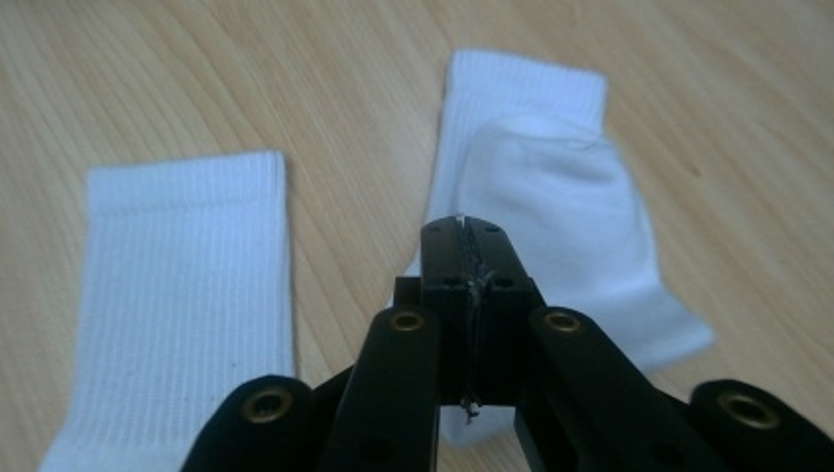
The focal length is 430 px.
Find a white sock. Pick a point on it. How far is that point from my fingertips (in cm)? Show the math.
Where the fingertips would meet: pixel (450, 260), depth ~ 11.2 cm
White sock: pixel (185, 319), depth ~ 14.7 cm
Ahead = object depth - fingertip depth = 14.7 - 11.2 = 3.5 cm
Right of the fingertips ~ -8.8 cm
Down from the fingertips ~ 2.2 cm
Total distance = sqrt(ahead**2 + right**2 + down**2) = sqrt(3.5**2 + (-8.8)**2 + 2.2**2) = 9.7 cm
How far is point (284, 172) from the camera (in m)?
0.16
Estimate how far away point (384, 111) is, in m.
0.18
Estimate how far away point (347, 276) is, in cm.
16.0
